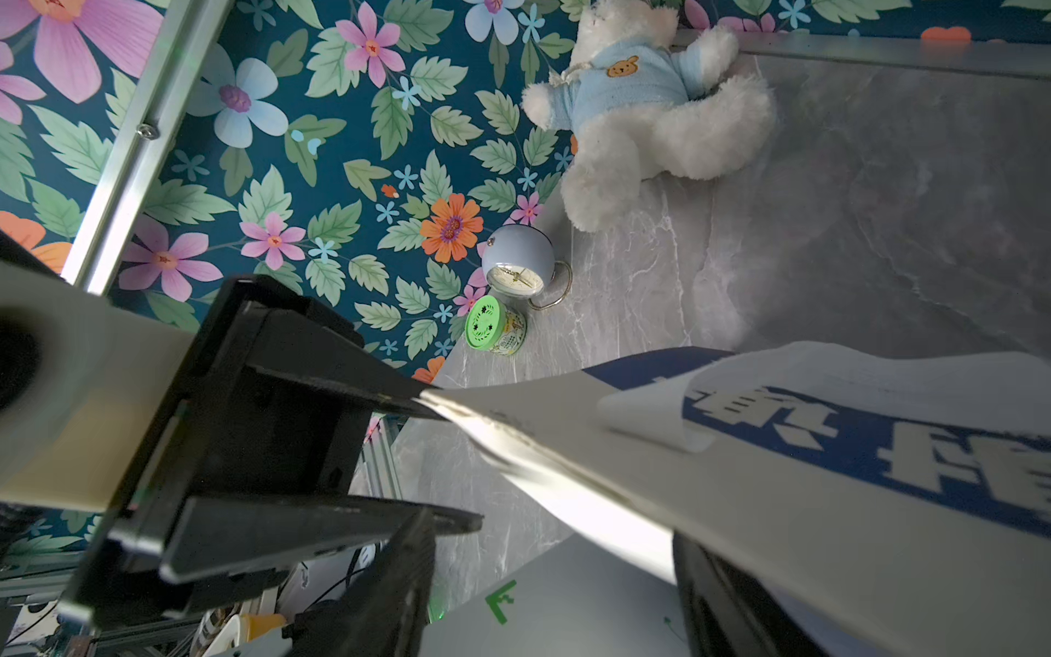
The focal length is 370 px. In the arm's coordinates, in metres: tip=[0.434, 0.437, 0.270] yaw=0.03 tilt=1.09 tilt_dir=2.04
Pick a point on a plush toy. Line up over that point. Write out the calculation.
Plush toy: pixel (622, 97)
Spot straight below the gripper: (761, 526)
Gap right in the image ≈ -0.020 m
Gap up in the image ≈ 0.345 m
Image right, in the arm's axes = (cos(yaw), sin(yaw)) = (cos(0.03), sin(0.03)) = (1.000, 0.030)
Image up, in the arm's axes = (-sin(yaw), cos(yaw)) = (-0.030, 1.000)
Move = gap right × image right + gap up × image up = -0.020 × (1.000, 0.030) + 0.345 × (-0.030, 1.000) = (-0.030, 0.344) m
New position = tip + move = (0.434, 0.437) + (-0.030, 0.344) = (0.404, 0.781) m
Length of the move = √((-0.030)² + 0.344²) = 0.345 m
Lined up already (within 0.02 m)? 0.345 ≥ 0.02, so no
